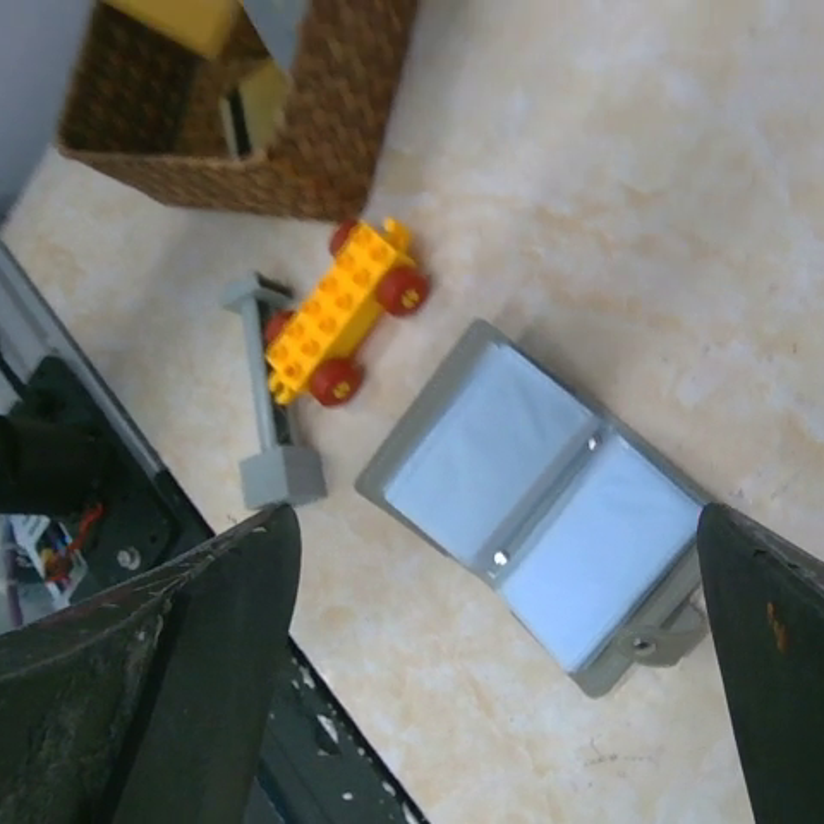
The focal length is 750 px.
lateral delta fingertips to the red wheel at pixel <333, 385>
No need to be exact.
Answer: Left: 0.10 m.
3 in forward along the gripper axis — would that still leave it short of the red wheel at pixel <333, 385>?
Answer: Yes.
